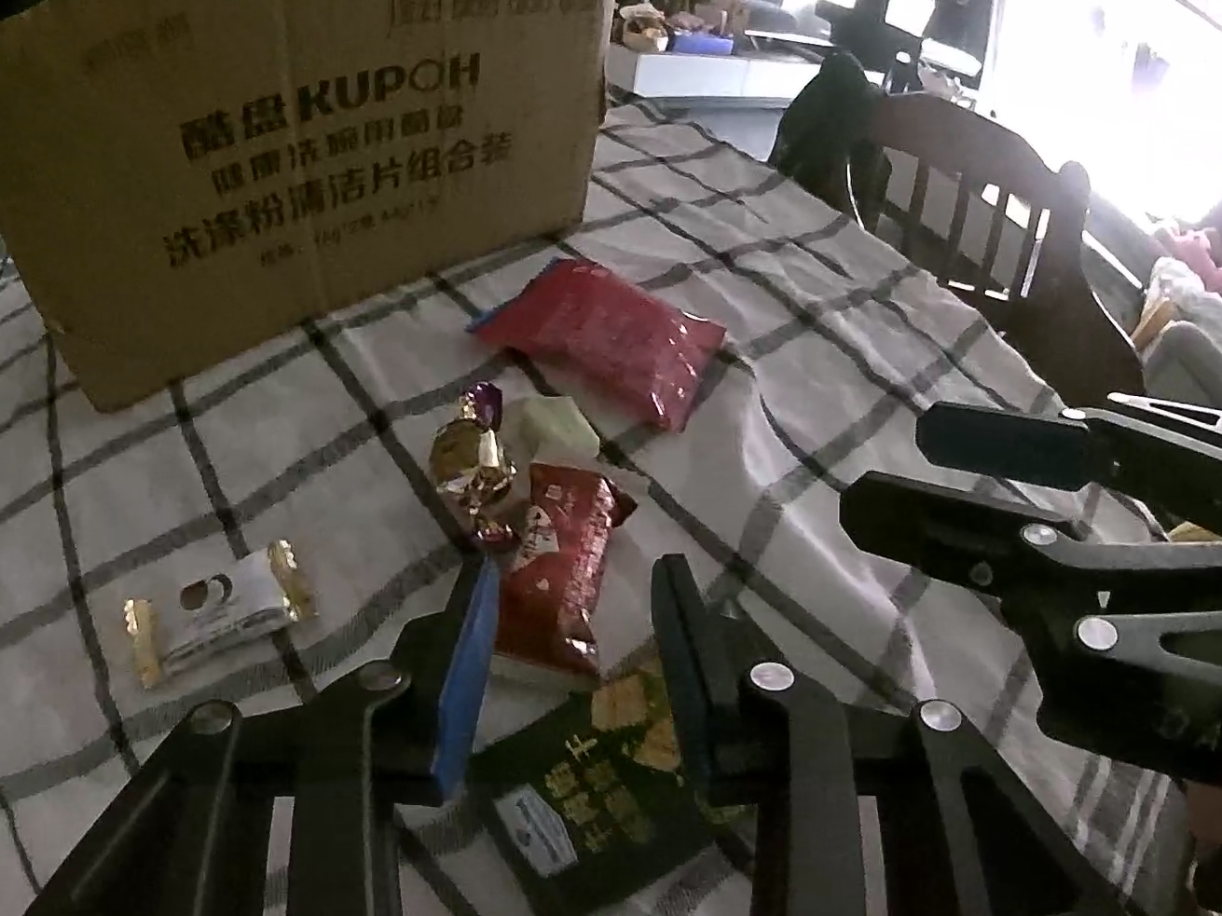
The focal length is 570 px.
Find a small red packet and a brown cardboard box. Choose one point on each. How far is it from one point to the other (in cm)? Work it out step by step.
Small red packet: at (645, 352), depth ≈ 18.6 cm
Brown cardboard box: at (231, 138), depth ≈ 13.3 cm
Gap in the image plane ≈ 13.9 cm
Depth gap = 18.6 - 13.3 = 5.3 cm
Distance = √(gap in the image plane² + depth gap²) = √(13.9² + 5.3²) = 14.9 cm
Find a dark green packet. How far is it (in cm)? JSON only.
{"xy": [588, 802], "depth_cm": 10.1}
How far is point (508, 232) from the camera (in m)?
0.235
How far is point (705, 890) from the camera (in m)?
0.095
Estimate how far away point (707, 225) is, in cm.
27.3
